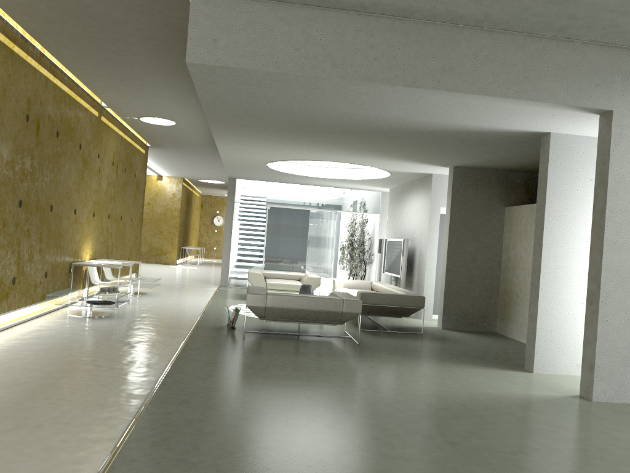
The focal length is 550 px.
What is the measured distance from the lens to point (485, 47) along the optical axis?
4.92 meters

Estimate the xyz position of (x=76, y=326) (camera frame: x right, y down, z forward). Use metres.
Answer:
(-2.95, 1.11, 6.75)

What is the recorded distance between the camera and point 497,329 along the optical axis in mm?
9091

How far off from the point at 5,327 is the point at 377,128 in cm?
492

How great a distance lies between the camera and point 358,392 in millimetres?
4742

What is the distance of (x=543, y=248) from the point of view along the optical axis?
6102mm

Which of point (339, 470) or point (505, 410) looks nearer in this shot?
point (339, 470)

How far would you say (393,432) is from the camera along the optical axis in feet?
12.4

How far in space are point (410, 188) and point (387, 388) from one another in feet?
23.1

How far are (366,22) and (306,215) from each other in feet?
29.8

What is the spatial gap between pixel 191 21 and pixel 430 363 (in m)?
4.31

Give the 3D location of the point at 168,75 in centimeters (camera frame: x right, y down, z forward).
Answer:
(-192, -211, 716)

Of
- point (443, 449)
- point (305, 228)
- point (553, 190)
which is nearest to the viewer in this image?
point (443, 449)

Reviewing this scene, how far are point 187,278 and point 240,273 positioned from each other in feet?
7.67

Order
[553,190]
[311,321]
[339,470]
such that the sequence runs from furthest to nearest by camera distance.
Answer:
[311,321] → [553,190] → [339,470]

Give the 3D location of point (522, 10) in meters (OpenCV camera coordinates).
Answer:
(1.71, -1.86, 4.49)

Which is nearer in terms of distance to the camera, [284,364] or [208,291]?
[284,364]

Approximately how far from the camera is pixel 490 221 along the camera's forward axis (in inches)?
359

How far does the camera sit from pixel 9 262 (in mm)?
6185

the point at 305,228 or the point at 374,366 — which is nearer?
the point at 374,366

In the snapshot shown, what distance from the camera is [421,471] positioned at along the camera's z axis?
3142 millimetres

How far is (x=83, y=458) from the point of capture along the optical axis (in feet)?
9.73

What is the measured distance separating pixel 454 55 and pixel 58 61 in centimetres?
521
